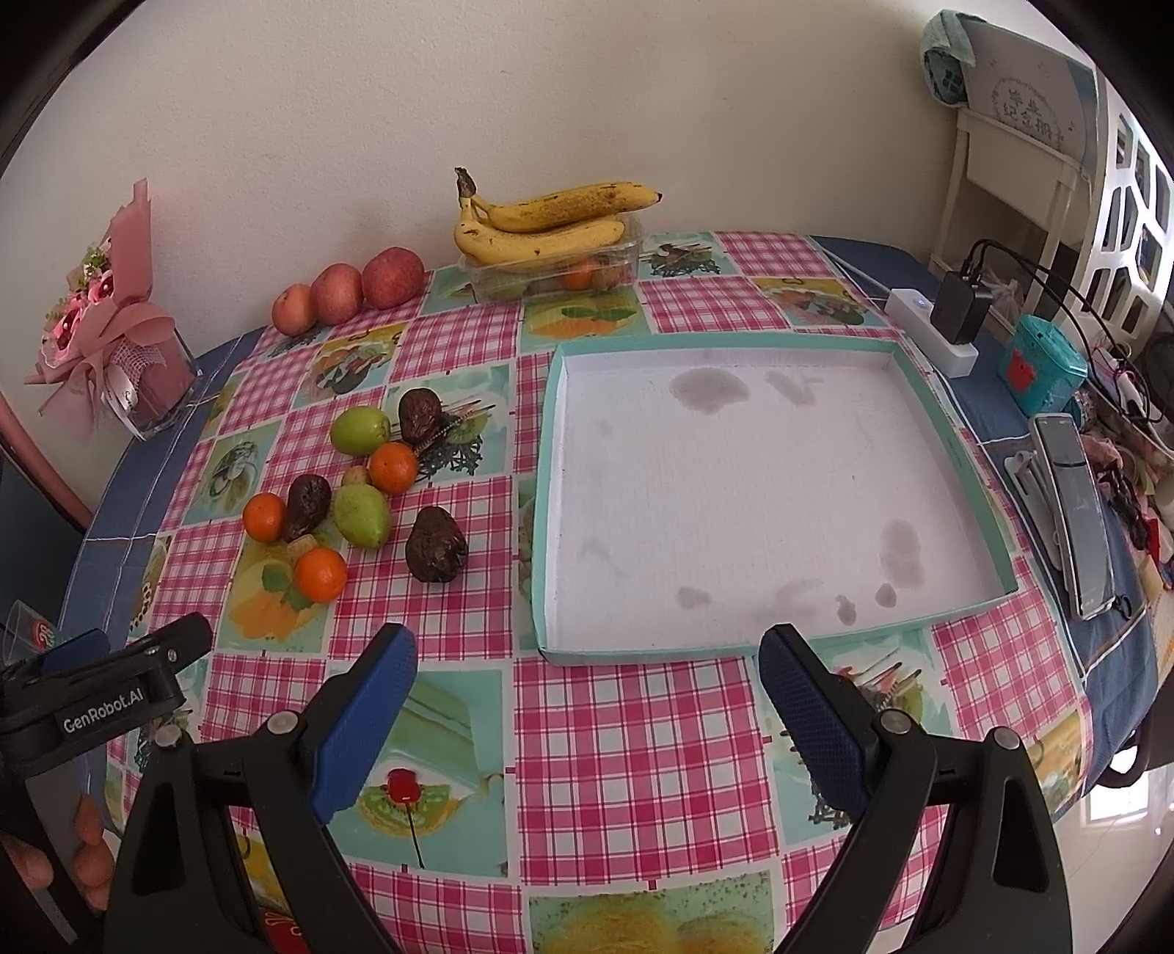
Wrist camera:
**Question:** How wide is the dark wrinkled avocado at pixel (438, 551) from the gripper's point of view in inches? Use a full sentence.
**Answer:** The dark wrinkled avocado at pixel (438, 551) has a width of 1.4 inches.

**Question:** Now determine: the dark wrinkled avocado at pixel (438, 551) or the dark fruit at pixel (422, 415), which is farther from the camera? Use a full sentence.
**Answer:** Between the dark wrinkled avocado at pixel (438, 551) and the dark fruit at pixel (422, 415), the object deeper in the scene is the dark fruit.

